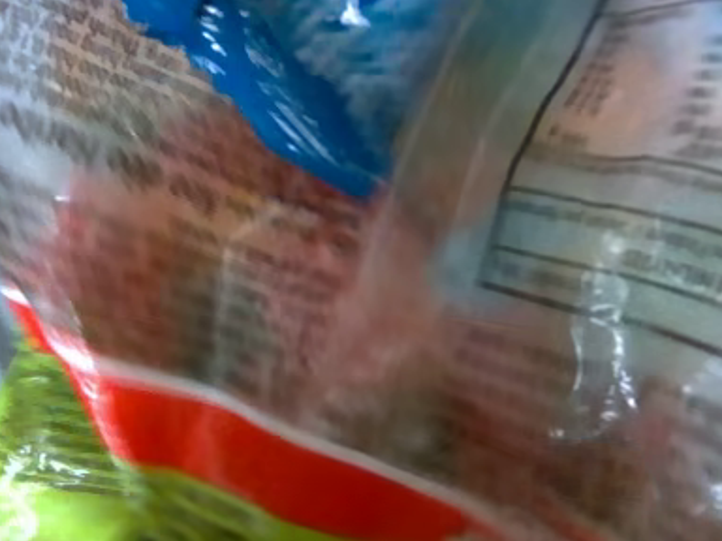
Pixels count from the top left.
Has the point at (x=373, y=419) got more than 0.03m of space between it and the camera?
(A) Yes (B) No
(A)

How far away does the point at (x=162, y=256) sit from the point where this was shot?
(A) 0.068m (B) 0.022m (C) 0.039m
(A)

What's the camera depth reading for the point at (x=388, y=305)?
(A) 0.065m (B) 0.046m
(A)

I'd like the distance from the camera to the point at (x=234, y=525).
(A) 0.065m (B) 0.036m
(A)

